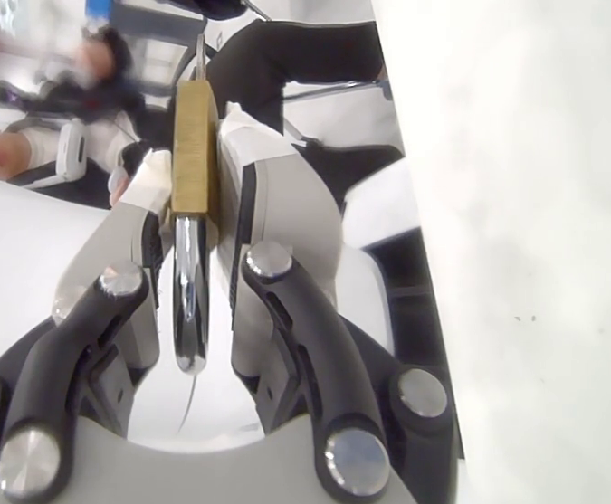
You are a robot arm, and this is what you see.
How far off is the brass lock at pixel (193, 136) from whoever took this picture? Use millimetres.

102 millimetres or so.

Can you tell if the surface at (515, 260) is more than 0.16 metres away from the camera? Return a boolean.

true

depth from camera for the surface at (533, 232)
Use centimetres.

Its depth is about 27.1 centimetres.

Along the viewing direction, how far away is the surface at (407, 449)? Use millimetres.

That's 77 millimetres.

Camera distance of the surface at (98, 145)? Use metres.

Depth: 1.022 metres.

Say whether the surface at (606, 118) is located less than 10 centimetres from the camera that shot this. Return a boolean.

false

